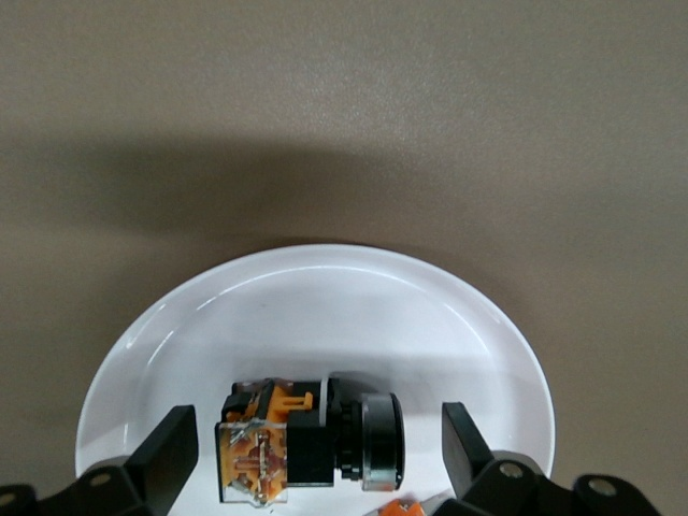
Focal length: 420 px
How far are the white plate located at x=323, y=301 and the orange switch located at x=312, y=441 from each other in centimetres? Round it. 5 centimeters
How far are the surface at x=659, y=169 and the surface at x=198, y=89 from each other in centimetres? Round it. 18 centimeters
How far are the surface at x=614, y=116 and the surface at x=587, y=106 from each other in centimetres? Round it. 1 centimeter
How far are the surface at x=438, y=29 and the surface at x=344, y=434 from each other in centimetres? Round it. 15 centimeters
please estimate depth for the orange switch located at x=312, y=441
Use centimetres. Round it. 15 centimeters
Let me know the depth of the surface at x=344, y=434. Use centimetres. Round it. 15 centimeters
